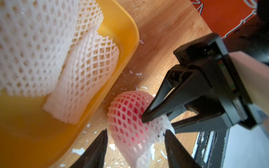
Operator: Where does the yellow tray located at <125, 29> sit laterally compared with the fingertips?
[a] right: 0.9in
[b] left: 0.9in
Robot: b
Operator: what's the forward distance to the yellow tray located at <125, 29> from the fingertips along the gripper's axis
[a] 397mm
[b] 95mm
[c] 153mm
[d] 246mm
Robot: c
